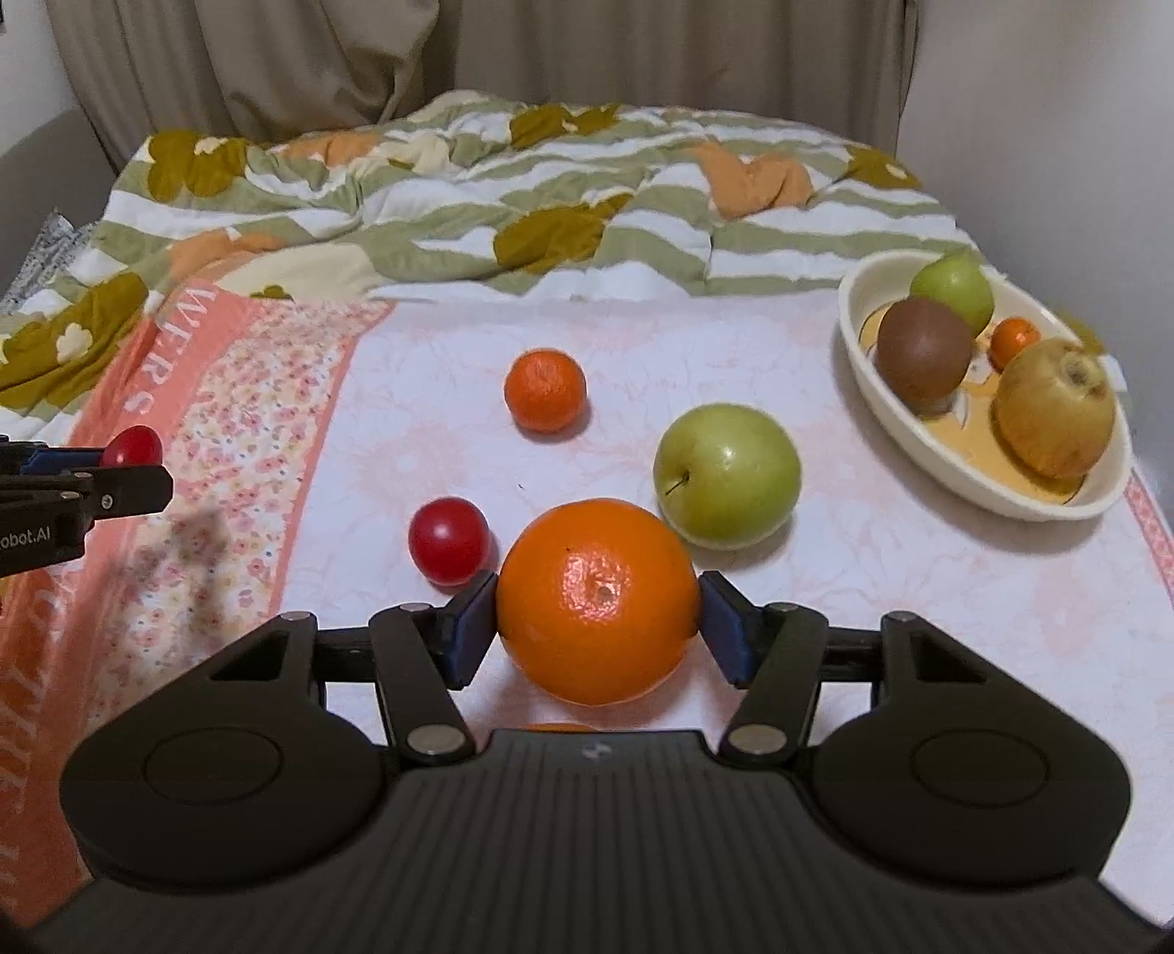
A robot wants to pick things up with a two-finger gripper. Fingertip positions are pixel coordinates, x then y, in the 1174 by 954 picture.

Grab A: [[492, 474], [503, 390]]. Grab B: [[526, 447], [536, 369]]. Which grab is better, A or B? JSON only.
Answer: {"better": "B", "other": "slips"}

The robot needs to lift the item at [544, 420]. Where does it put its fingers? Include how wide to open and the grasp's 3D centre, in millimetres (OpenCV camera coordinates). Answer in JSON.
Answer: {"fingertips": [[505, 360], [608, 454]], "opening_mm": 77, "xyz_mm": [-19, -22, 249]}

